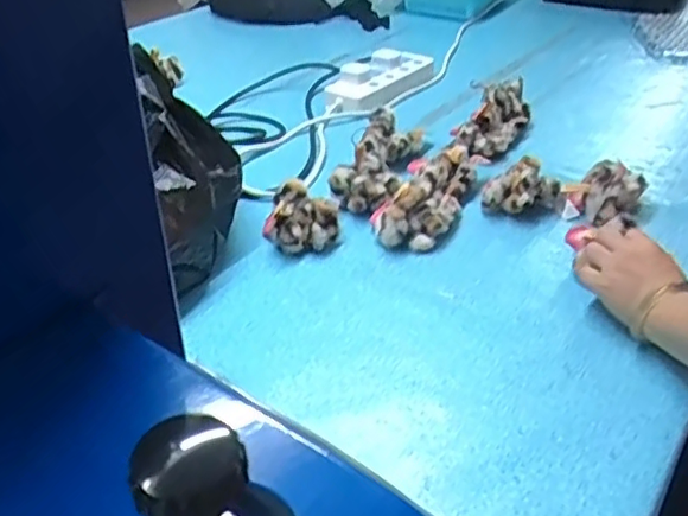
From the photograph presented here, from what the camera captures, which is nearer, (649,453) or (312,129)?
(649,453)

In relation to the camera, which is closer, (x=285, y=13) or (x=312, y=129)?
(x=312, y=129)

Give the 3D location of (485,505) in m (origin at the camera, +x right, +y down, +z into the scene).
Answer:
(0.102, 0.178, 0.499)

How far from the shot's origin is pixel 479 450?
53.9 centimetres

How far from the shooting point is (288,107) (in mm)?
1159

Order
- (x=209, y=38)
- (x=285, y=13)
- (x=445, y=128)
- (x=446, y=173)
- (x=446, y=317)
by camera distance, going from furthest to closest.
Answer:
(x=209, y=38) → (x=285, y=13) → (x=445, y=128) → (x=446, y=173) → (x=446, y=317)

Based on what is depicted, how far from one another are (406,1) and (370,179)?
40.36 inches

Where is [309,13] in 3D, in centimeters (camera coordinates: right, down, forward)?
(-8.2, -57.4, 162.9)

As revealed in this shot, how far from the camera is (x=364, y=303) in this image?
69.8 centimetres

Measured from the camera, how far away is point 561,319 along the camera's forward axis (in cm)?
65.1

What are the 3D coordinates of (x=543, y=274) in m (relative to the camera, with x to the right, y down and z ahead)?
(0.203, 0.017, 0.706)

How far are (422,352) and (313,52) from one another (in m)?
1.089

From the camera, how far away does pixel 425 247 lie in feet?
2.515

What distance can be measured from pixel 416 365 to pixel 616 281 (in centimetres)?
20.3

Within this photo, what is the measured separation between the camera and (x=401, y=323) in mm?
669

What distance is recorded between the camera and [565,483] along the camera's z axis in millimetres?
513

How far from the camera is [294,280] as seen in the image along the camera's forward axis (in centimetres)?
73.6

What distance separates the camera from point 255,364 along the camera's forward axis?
62.8cm

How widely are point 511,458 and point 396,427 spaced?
0.301ft

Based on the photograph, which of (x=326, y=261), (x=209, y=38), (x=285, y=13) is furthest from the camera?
(x=209, y=38)

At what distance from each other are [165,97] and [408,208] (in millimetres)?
284

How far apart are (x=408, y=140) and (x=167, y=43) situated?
1.095 m

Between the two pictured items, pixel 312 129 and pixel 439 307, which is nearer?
pixel 439 307
